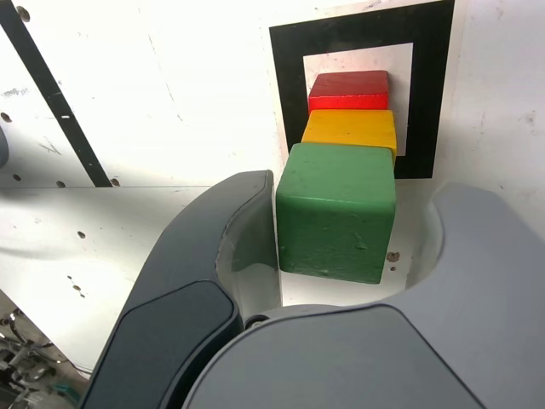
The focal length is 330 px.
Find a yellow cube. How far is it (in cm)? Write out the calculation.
Position in the image: (349, 129)
Endpoints: (308, 119), (395, 135)
Size in pixels = √((395 − 308)² + (135 − 119)²) = 88 px
True size ≈ 4.3 cm
Distance from the camera = focal length × true size / size in pixels = 330 × 4.3 / 88 = 16.1 cm
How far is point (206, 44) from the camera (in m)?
0.208
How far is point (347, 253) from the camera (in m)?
0.113
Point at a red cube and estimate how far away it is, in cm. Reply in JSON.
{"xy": [349, 89], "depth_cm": 17.4}
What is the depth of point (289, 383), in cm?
5.2
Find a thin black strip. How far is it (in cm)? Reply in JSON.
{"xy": [50, 95], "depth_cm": 25.8}
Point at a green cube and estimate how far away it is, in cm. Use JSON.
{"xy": [335, 213], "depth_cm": 10.6}
